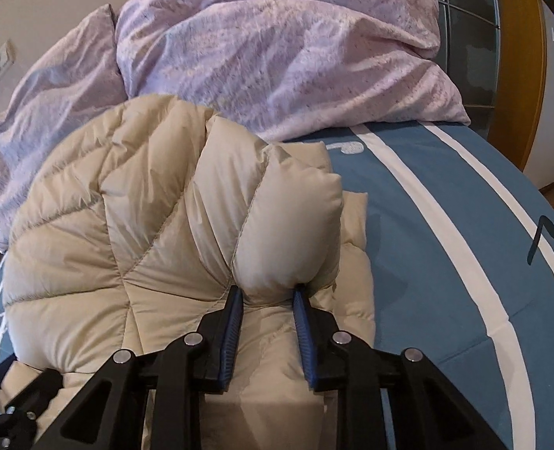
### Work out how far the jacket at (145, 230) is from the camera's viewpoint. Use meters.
about 0.100 m

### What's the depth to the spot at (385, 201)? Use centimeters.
about 21.9 cm

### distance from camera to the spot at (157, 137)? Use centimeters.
about 10.4 cm

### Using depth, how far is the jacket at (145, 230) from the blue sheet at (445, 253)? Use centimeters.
about 21.5 cm

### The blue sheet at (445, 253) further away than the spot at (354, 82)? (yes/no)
no

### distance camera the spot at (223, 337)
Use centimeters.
about 7.5 cm

